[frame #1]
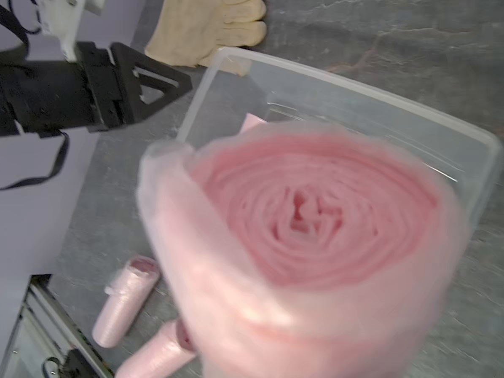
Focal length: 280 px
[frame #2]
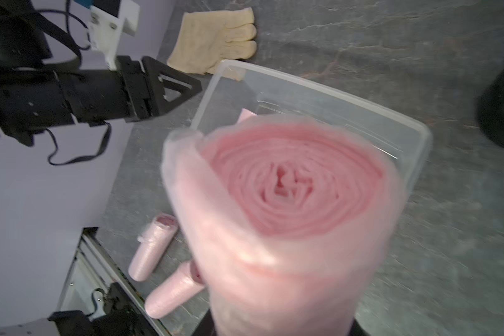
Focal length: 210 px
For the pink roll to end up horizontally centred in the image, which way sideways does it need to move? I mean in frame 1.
right
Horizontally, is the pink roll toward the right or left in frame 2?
left
